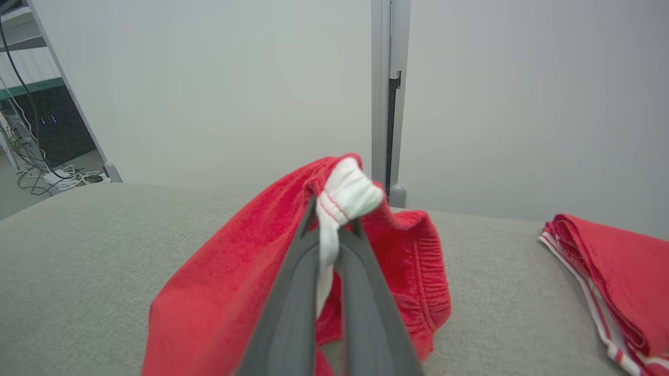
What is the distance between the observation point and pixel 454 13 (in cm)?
42.4

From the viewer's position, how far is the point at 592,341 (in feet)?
0.571

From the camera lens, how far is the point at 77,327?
0.207m

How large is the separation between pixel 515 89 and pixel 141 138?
1008 millimetres

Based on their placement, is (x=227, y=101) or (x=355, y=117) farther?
(x=227, y=101)

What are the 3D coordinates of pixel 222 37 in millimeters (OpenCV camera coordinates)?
(-248, -329, 563)

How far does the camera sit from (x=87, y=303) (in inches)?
9.00

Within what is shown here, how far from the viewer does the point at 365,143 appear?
1.940 feet

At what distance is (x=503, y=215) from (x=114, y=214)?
2.458ft

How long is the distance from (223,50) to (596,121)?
30.01 inches

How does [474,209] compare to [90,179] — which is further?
[90,179]

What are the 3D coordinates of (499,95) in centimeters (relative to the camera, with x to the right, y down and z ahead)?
(30.8, -16.4, 46.1)

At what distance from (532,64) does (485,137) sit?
143 millimetres

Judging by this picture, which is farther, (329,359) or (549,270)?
(549,270)

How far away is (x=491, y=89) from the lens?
1.513 ft

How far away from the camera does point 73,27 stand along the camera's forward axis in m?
0.664

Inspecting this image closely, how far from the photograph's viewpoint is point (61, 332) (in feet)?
0.668

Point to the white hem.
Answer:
[342, 201]
